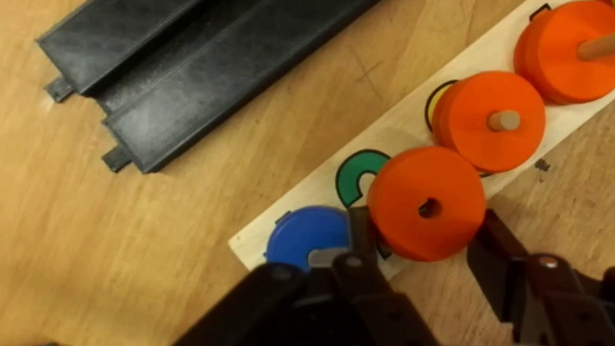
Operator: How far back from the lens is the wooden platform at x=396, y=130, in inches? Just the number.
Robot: 7.4
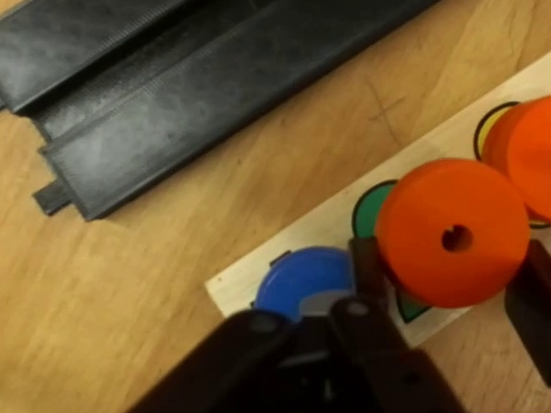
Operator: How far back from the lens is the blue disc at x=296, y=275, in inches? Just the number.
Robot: 6.7
